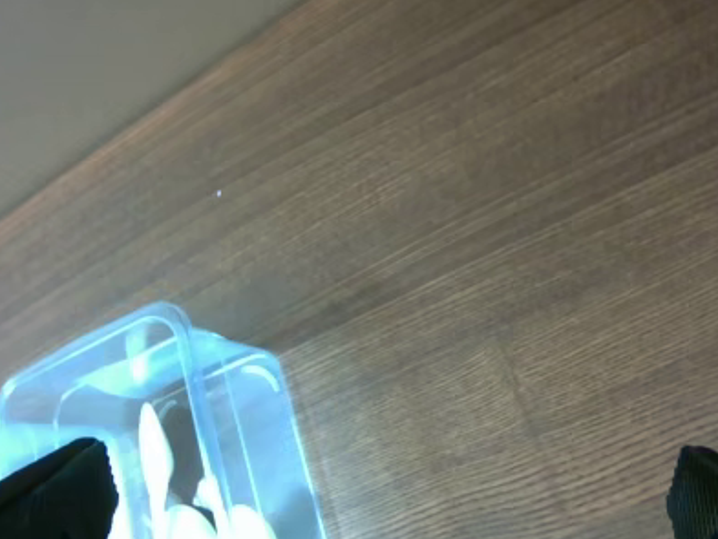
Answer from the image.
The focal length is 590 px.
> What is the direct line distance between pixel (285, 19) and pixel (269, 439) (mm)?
about 297 mm
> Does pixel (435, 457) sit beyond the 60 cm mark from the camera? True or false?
false
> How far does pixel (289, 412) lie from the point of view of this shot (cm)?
about 36.0 cm
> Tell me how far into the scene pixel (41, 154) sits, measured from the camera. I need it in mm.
about 480 mm
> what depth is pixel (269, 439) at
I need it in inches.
about 14.2 in
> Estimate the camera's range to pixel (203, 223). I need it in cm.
about 42.4 cm
